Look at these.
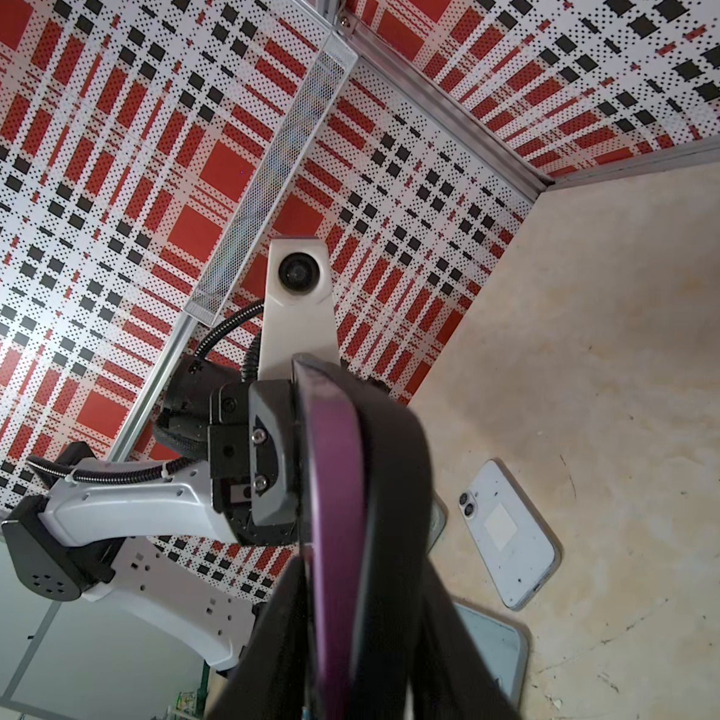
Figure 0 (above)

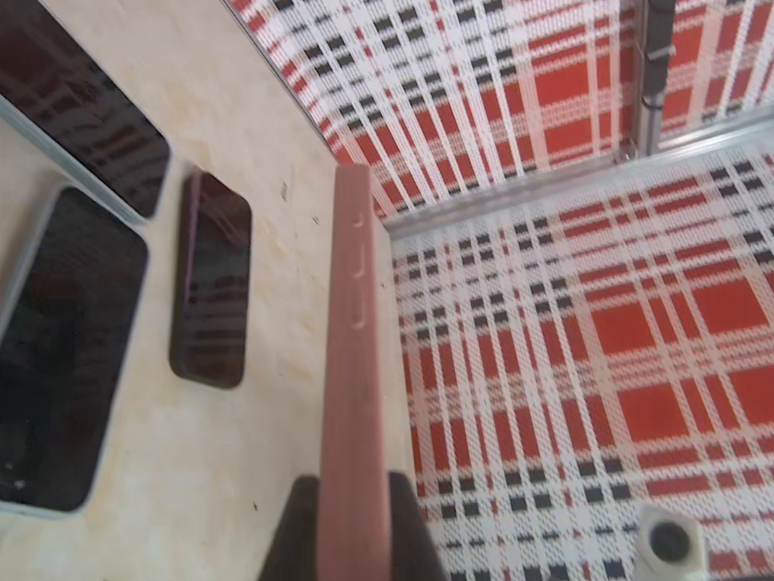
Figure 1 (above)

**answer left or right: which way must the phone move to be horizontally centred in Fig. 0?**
Left

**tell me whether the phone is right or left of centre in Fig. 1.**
Left

